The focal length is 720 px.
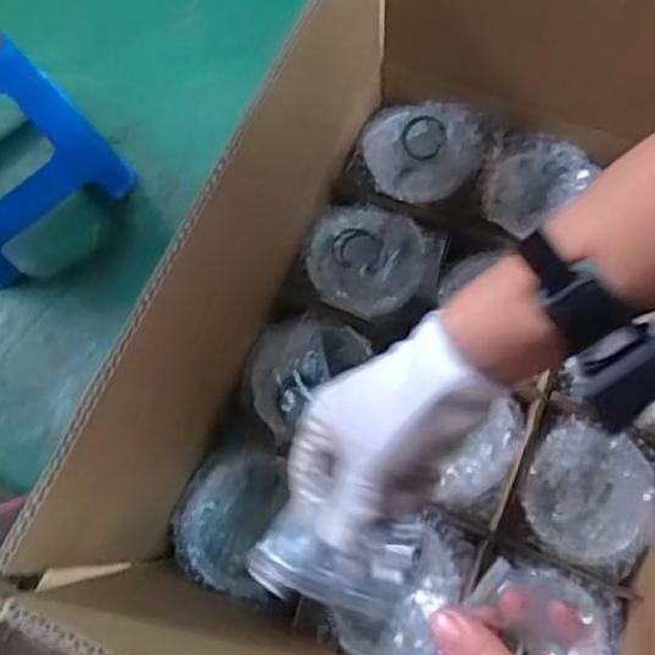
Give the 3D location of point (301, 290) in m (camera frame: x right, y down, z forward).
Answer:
(-0.020, -0.032, 0.592)

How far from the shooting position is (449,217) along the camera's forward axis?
0.599m

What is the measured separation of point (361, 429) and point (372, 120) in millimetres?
340

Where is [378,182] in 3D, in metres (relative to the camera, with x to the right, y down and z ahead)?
(0.045, -0.127, 0.612)

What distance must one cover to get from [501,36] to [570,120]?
101mm

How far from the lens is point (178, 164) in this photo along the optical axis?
1434 millimetres

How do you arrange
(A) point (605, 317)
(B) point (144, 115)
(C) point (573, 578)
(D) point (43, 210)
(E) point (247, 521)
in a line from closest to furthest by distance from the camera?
1. (A) point (605, 317)
2. (C) point (573, 578)
3. (E) point (247, 521)
4. (D) point (43, 210)
5. (B) point (144, 115)

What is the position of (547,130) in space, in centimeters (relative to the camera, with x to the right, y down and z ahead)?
(19.3, -17.2, 60.0)

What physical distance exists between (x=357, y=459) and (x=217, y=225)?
1.136 ft

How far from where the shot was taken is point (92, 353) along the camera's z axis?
1.271 meters

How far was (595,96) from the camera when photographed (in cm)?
54.3

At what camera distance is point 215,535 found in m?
0.549

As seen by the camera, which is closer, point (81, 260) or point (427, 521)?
point (427, 521)

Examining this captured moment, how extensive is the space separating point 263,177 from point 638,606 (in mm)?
463

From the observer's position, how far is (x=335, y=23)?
57.9 cm

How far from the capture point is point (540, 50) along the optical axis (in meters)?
0.527

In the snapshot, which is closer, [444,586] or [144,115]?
[444,586]

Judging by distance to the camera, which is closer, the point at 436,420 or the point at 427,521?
the point at 436,420

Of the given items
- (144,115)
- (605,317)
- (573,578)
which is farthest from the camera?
(144,115)

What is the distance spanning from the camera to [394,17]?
0.554 meters

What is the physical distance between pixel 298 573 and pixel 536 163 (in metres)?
0.402

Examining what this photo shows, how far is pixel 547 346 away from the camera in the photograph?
361 mm
